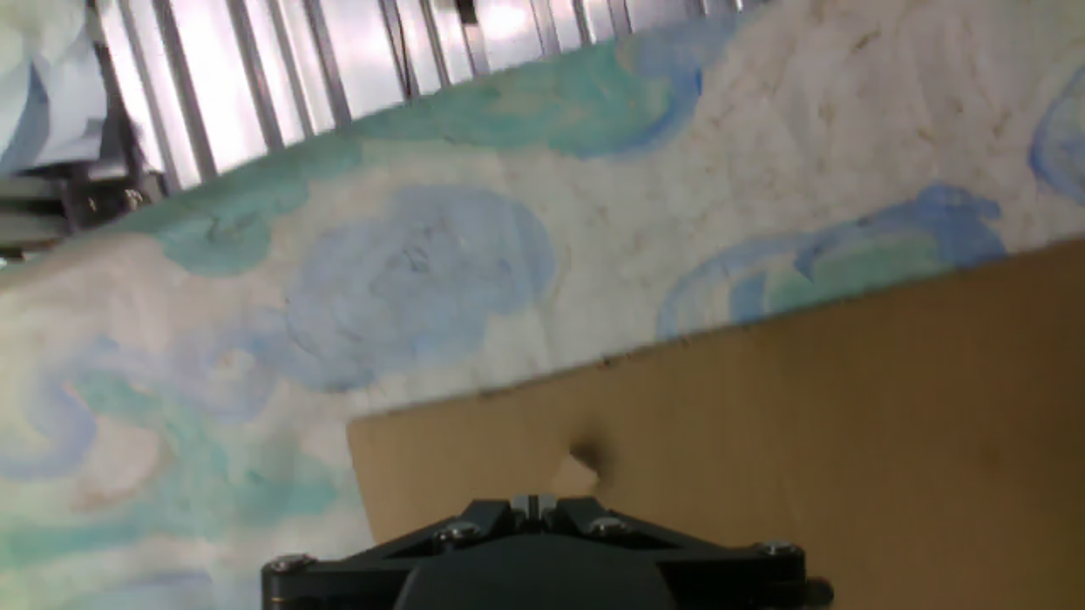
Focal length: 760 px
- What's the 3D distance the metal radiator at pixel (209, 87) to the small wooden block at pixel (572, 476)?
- ~0.280 m
